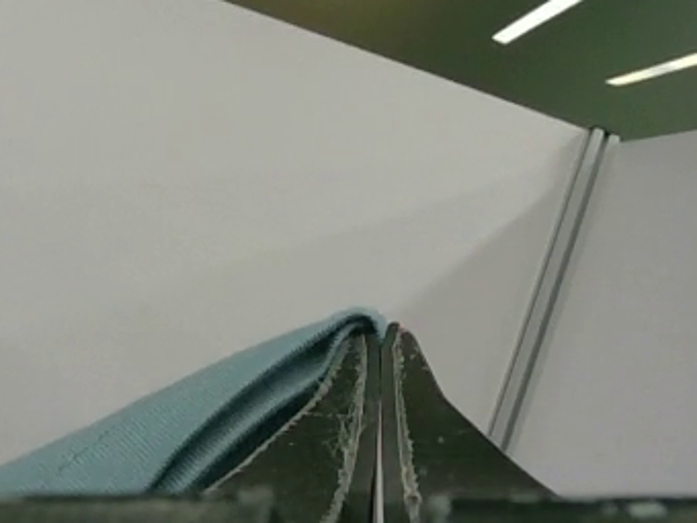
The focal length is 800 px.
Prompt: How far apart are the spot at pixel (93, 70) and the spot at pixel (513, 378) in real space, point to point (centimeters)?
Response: 56.9

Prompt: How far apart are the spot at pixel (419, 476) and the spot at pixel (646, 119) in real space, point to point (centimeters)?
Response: 104.9

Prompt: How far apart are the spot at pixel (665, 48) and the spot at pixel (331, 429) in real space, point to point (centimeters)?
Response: 106.0

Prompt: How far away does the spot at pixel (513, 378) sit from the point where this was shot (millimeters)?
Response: 907

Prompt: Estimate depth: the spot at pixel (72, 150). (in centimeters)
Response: 86.2

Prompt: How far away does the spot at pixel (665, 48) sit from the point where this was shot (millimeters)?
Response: 1023

